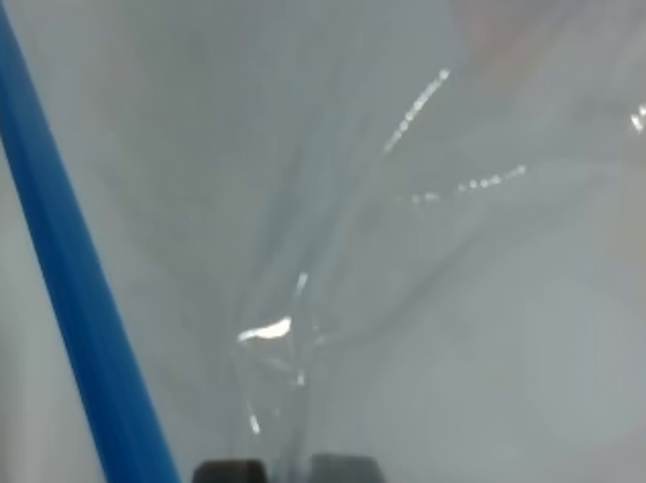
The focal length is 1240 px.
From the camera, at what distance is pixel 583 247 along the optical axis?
0.907 ft

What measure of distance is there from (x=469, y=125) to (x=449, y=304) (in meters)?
0.044

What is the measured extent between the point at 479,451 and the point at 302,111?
0.117 m

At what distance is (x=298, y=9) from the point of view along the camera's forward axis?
14.45 inches

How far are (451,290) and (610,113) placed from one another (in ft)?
0.183

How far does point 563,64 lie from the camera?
0.288 m

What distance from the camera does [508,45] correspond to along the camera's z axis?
0.991 ft

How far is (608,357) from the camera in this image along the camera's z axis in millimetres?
270

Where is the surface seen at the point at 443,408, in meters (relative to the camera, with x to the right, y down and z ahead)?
(0.028, 0.039, 0.294)

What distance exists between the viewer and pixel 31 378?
1.920ft

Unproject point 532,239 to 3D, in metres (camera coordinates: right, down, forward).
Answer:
(0.048, 0.000, 0.286)

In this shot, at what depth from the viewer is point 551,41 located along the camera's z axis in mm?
292

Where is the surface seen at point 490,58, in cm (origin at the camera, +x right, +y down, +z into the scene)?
(4.1, -4.5, 30.5)

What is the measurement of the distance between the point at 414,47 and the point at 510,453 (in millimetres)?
108

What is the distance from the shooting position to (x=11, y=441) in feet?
2.013

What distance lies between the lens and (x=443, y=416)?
29.4 cm

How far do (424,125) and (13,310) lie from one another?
349 millimetres
